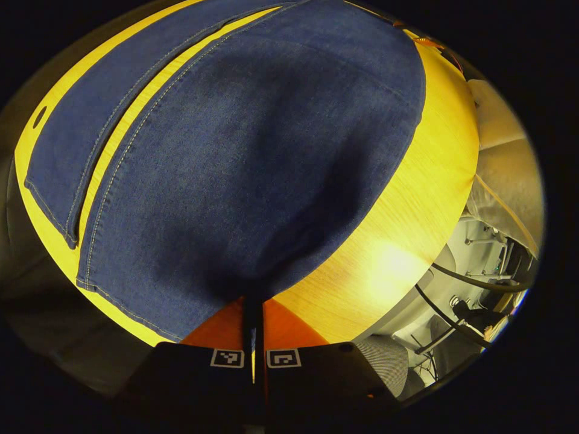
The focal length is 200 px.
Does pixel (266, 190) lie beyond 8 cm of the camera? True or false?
True.
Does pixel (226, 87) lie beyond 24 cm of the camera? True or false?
False.
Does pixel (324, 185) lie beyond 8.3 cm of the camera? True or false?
True.
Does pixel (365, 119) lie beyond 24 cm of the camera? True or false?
False.
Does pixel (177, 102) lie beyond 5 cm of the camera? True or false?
True.
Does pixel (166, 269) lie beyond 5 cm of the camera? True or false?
True.
